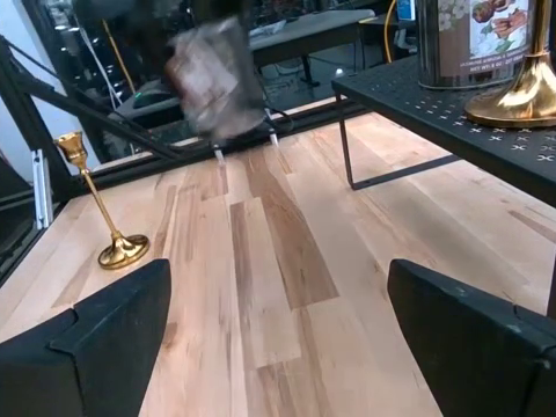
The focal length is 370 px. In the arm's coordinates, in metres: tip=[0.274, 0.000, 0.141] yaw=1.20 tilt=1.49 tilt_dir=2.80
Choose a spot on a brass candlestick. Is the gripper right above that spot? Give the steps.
Brass candlestick: pixel (126, 249)
Where the gripper would land: below the picture
Offset right in the picture ≈ -0.213 m
Offset up in the picture ≈ 0.310 m
Picture right, in the arm's axes = (cos(yaw), sin(yaw)) = (cos(1.20), sin(1.20)) = (0.362, 0.932)
Picture up, in the arm's axes = (-sin(yaw), cos(yaw)) = (-0.932, 0.362)
Move = offset right × picture right + offset up × picture up = -0.213 × (0.362, 0.932) + 0.310 × (-0.932, 0.362) = (-0.366, -0.086) m
New position = tip + move = (0.274, 0.000) + (-0.366, -0.086) = (-0.092, -0.086) m
Length of the move = √((-0.366)² + (-0.086)²) = 0.376 m
Lined up (within 0.02 m)? 0.376 ≥ 0.02, so no
